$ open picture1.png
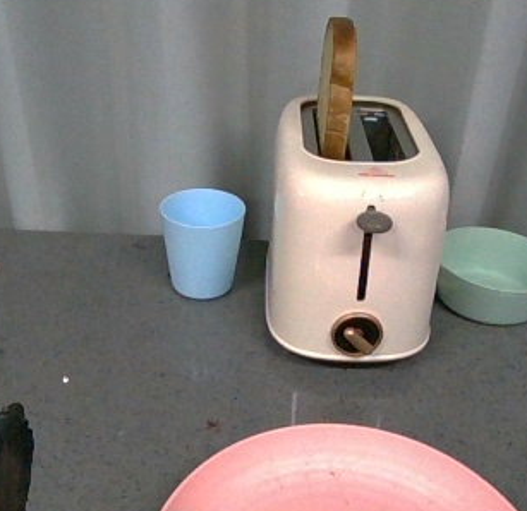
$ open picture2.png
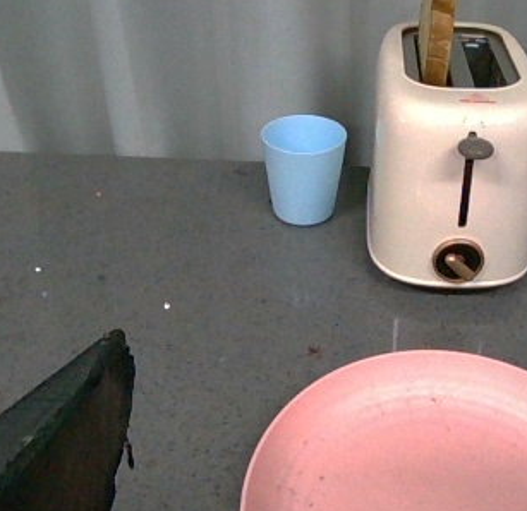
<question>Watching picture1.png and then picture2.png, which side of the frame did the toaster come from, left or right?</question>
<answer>left</answer>
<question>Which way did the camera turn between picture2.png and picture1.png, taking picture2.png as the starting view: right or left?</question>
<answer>right</answer>
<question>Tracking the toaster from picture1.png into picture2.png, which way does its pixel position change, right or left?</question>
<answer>right</answer>
